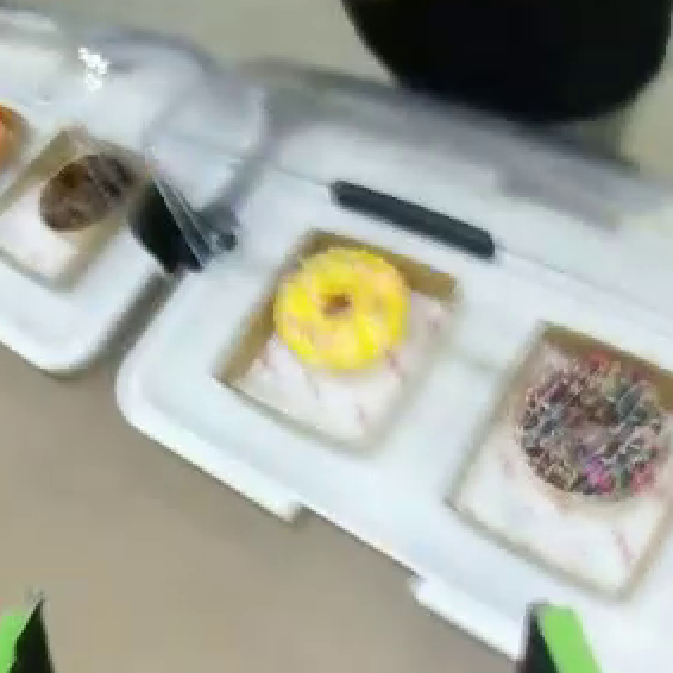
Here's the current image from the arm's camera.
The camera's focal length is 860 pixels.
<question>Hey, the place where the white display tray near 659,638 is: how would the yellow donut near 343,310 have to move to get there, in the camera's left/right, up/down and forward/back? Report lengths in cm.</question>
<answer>17.0 right, then 20.3 down, then 15.9 back</answer>
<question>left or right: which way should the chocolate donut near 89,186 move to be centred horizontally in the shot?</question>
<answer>right</answer>
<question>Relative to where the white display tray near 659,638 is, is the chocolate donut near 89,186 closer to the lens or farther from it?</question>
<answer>farther</answer>
